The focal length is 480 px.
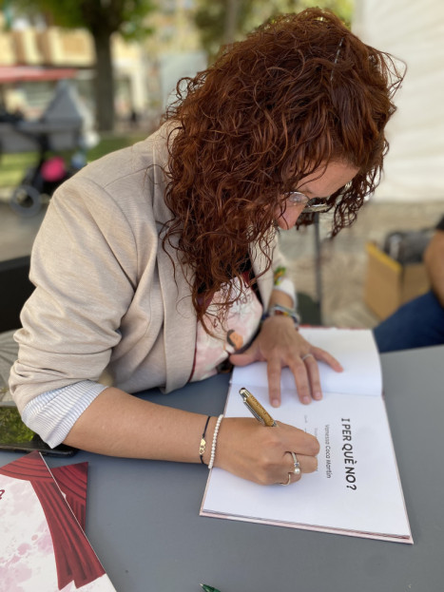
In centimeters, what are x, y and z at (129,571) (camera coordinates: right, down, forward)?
(-12, 35, 61)

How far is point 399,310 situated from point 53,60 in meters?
20.9

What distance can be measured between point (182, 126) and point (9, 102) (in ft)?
66.2

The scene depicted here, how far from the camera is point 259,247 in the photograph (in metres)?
0.84

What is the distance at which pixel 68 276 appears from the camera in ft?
2.40

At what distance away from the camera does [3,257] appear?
120 centimetres

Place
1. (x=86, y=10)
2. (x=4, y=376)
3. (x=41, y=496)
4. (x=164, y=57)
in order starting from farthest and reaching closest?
1. (x=86, y=10)
2. (x=164, y=57)
3. (x=4, y=376)
4. (x=41, y=496)

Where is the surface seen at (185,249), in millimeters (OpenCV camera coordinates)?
(-60, -78, 795)

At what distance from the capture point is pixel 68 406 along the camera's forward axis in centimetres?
77

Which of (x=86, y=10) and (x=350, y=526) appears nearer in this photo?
(x=350, y=526)

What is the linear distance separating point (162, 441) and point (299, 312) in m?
1.40

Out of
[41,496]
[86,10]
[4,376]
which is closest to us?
[41,496]

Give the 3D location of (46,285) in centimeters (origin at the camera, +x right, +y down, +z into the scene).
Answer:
(-27, -2, 74)

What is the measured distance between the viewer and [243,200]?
27.0 inches

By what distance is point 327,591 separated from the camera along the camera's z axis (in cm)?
58

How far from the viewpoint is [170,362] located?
91 centimetres

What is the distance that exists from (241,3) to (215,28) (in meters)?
2.90

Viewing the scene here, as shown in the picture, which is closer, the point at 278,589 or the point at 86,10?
the point at 278,589

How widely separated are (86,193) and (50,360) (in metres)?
0.27

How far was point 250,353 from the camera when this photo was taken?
1065 millimetres

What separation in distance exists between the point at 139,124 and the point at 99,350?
20293 mm

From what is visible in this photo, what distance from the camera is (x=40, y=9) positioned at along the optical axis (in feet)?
33.3

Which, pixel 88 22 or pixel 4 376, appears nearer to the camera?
pixel 4 376
